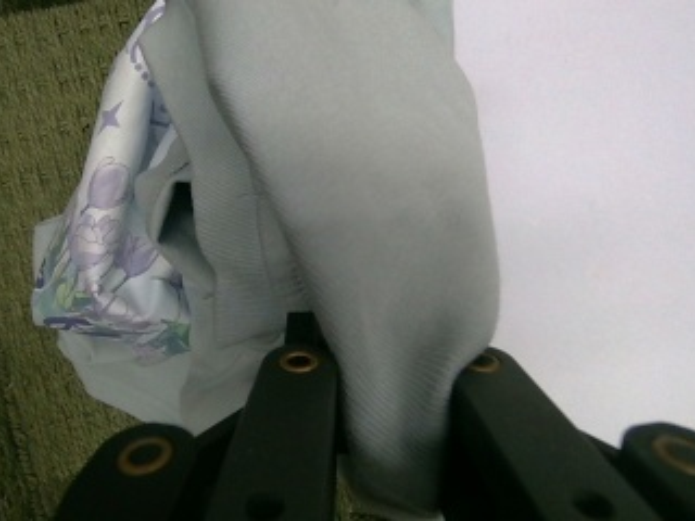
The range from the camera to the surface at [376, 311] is 81 millimetres.
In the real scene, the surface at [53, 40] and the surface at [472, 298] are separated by 298 millimetres, point to point.
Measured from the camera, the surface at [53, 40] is 264 millimetres away.
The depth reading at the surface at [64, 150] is 267 millimetres.
